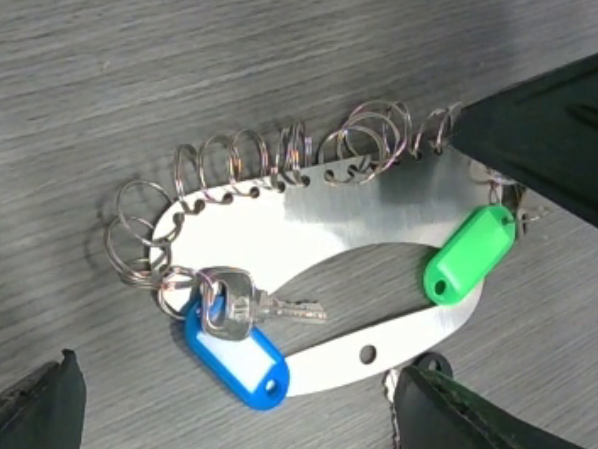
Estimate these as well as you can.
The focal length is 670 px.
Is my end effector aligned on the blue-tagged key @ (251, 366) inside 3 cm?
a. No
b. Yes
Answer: a
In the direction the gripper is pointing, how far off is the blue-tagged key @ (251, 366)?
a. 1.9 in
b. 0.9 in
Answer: a
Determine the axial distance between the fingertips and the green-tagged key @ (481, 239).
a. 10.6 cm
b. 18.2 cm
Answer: a
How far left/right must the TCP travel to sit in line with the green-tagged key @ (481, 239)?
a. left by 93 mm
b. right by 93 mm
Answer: b
